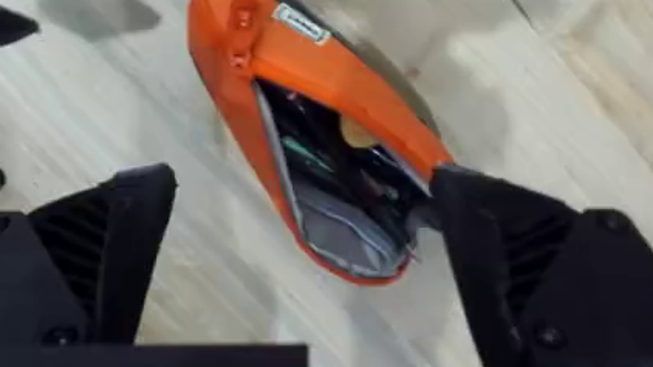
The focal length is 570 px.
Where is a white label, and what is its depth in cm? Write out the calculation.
Location: (287, 14)
Opposite edges: (277, 9), (326, 39)
Size in pixels = sqrt((326 - 277)^2 + (39 - 9)^2) = 57 px
True size: about 3.7 cm
Depth = focal length * true size / size in pixels = 570 * 3.7 / 57 = 37.0 cm
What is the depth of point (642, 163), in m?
0.411
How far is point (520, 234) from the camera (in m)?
0.142
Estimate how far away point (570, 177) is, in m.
0.418
